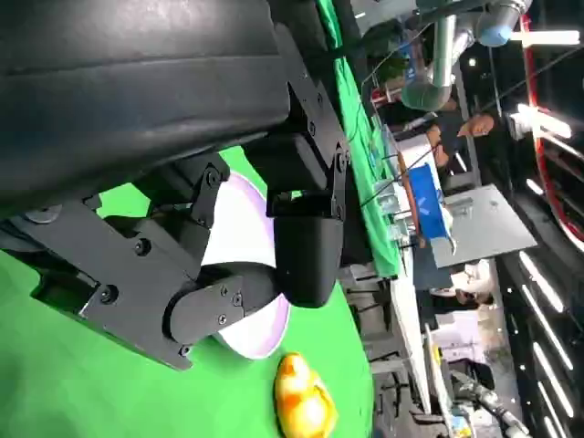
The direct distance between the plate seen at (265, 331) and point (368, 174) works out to 0.73 m.
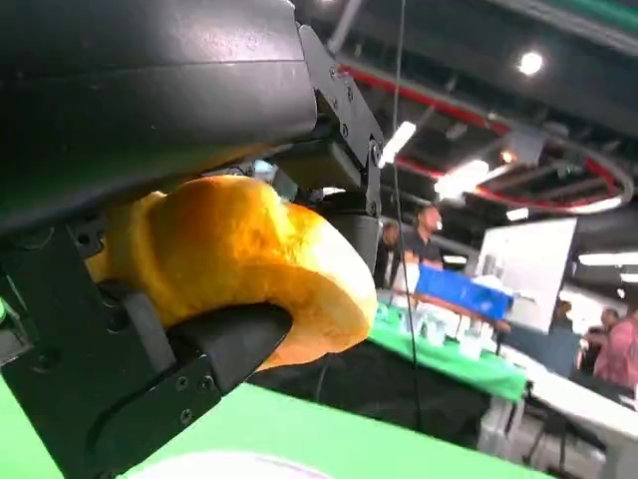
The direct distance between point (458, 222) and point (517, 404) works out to 4.84 m.
